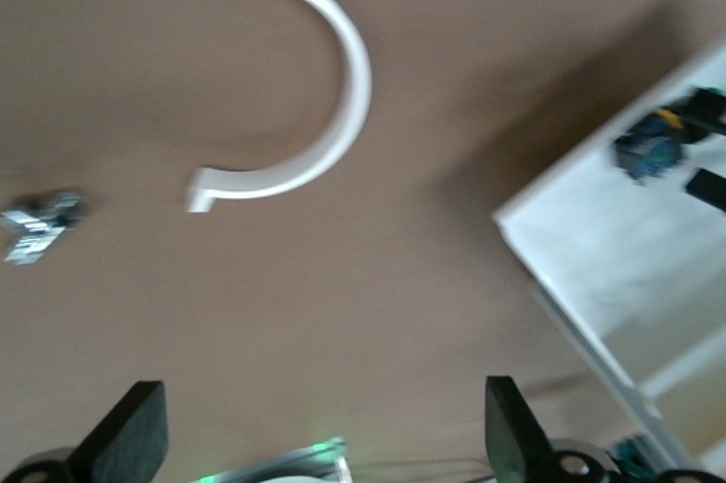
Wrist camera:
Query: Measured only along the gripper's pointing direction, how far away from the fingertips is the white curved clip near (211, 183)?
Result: 22.9 centimeters
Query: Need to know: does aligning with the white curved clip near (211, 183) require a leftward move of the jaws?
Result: yes
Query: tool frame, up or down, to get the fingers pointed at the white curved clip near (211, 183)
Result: up
